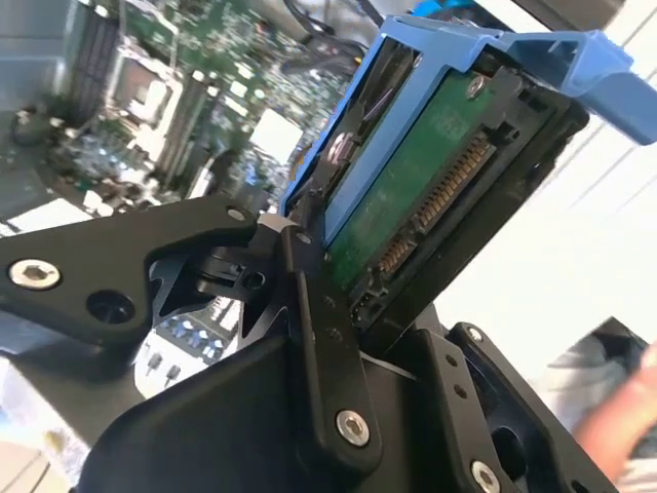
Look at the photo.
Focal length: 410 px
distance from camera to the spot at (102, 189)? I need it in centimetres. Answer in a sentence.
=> It's 51.9 cm away.
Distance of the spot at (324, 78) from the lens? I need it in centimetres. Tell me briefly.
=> Close to 41.3 cm.
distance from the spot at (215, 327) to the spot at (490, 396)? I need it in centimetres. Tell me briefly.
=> Roughly 39.7 cm in a straight line.
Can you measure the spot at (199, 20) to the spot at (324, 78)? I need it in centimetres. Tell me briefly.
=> About 14.3 cm.
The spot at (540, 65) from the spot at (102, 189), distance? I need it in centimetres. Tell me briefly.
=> Roughly 54.9 cm.
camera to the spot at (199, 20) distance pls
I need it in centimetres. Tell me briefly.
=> About 41.5 cm from the camera.
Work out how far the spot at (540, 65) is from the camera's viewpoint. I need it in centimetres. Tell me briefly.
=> Close to 8.5 cm.
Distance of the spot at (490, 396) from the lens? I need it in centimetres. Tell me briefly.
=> Estimated at 10.6 cm.
